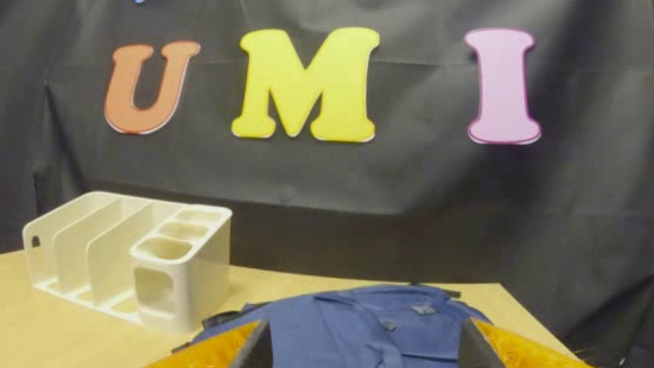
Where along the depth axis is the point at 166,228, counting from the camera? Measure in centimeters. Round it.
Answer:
64 cm
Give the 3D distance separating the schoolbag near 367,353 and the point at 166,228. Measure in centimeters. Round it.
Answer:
45 cm
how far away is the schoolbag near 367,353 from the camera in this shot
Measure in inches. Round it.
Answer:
13 in
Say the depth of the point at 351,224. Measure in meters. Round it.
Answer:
0.86 m
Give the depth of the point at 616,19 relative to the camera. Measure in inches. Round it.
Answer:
26 in
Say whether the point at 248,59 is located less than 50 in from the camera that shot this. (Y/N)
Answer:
Y
